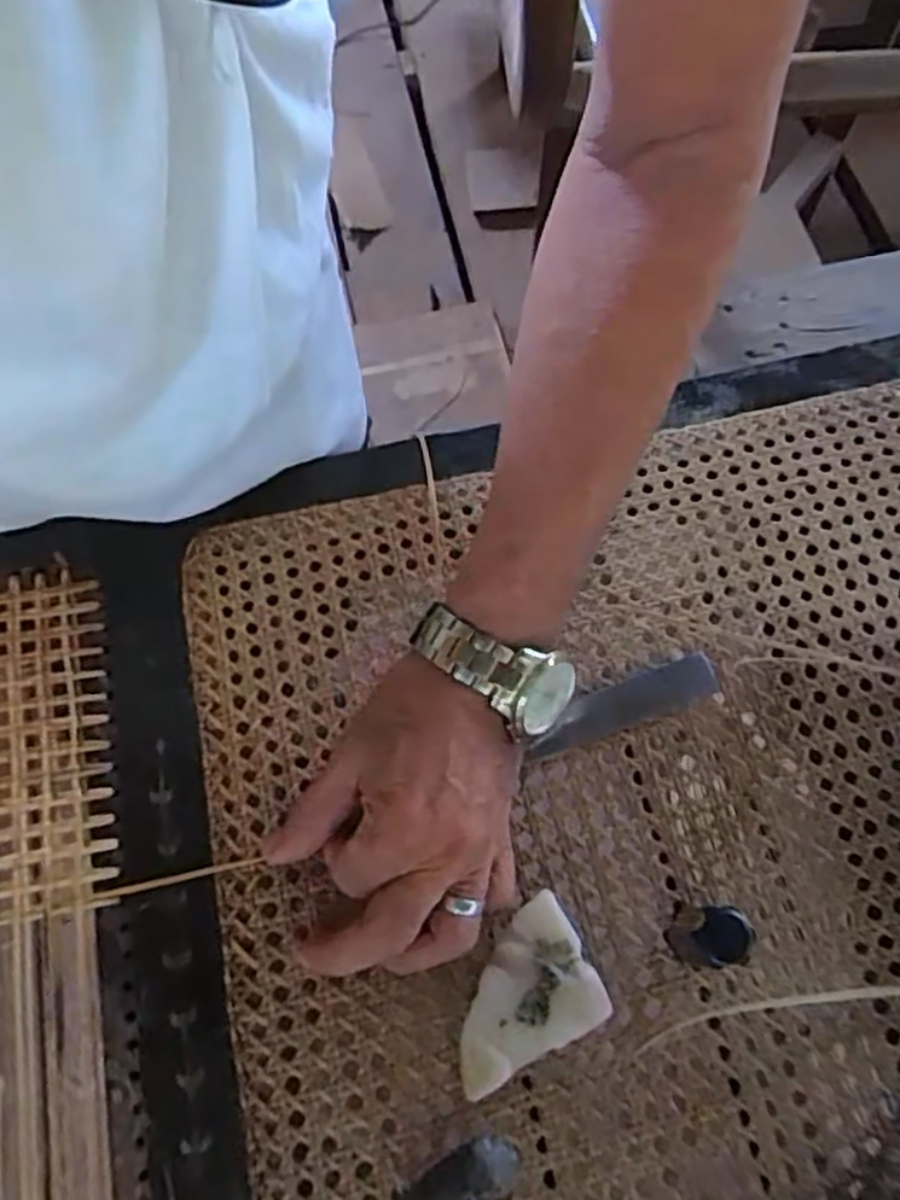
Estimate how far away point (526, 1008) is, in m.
0.356
